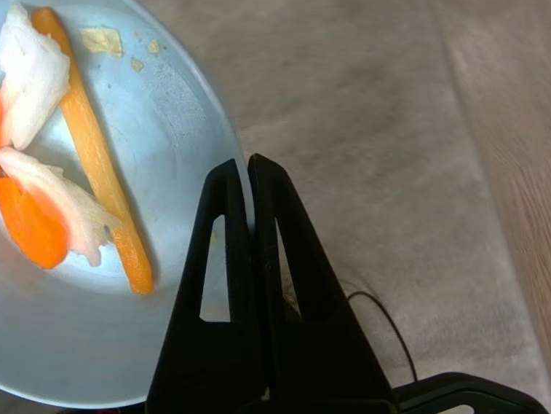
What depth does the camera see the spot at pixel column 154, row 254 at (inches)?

Roughly 6.0 inches

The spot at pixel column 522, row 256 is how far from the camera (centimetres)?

Roughly 82.5 centimetres

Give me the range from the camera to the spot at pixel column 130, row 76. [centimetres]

Roughly 13.5 centimetres

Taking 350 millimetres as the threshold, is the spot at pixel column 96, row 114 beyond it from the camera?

Nope

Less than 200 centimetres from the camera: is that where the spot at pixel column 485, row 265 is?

Yep

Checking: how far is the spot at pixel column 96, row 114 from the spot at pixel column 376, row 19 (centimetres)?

Roughly 64.7 centimetres

